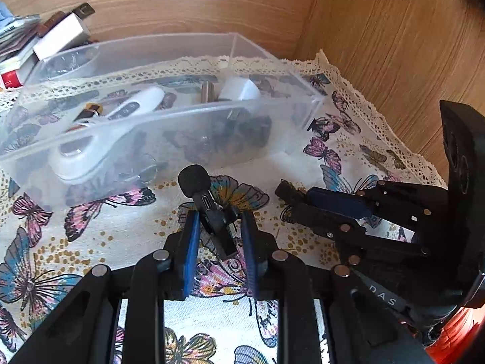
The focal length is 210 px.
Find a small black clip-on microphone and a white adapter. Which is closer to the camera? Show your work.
Small black clip-on microphone: at (203, 198), depth ≈ 12.0 cm
White adapter: at (238, 90), depth ≈ 20.4 cm
Compare the depths: 12.0 < 20.4
Closer to the camera: small black clip-on microphone
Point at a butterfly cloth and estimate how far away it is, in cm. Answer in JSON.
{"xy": [87, 240], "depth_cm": 11.9}
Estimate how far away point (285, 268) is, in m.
0.07
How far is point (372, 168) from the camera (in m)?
0.21
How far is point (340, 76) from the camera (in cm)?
30.9
